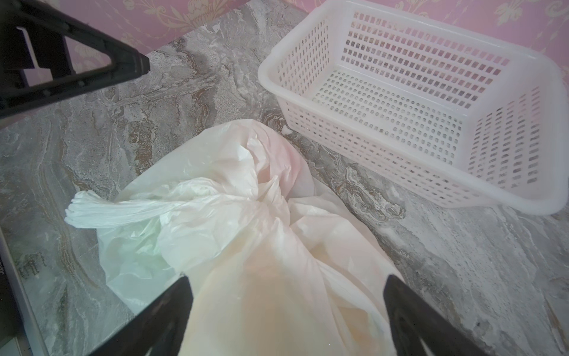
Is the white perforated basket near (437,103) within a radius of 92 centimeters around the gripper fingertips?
yes
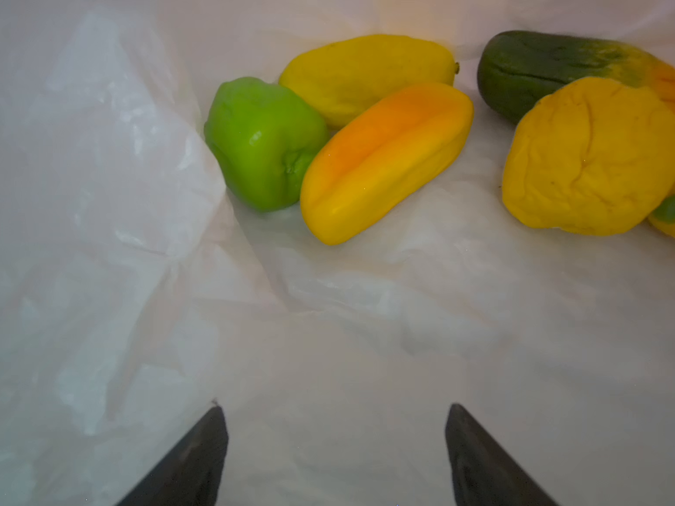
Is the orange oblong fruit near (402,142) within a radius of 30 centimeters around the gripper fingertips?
yes
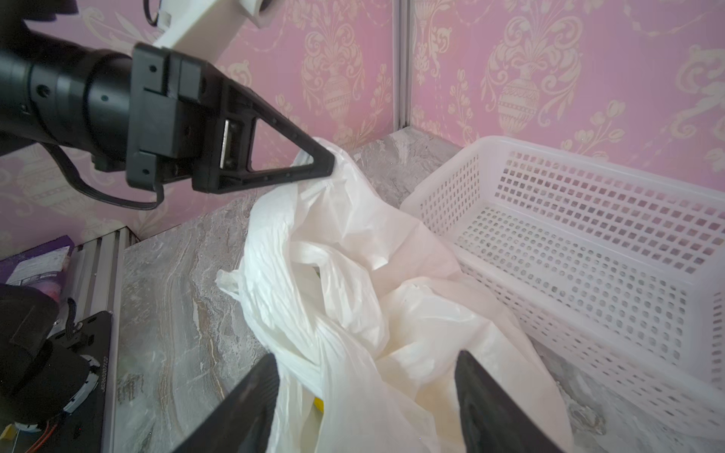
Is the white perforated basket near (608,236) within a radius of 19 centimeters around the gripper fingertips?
no
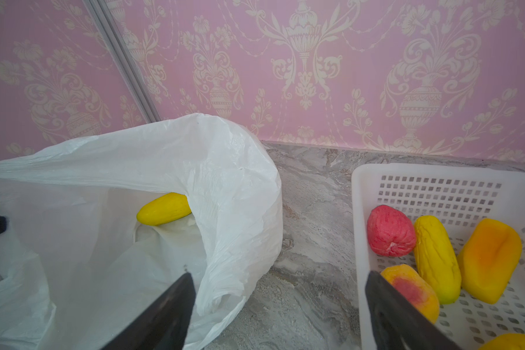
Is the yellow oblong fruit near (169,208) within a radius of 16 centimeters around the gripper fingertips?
no
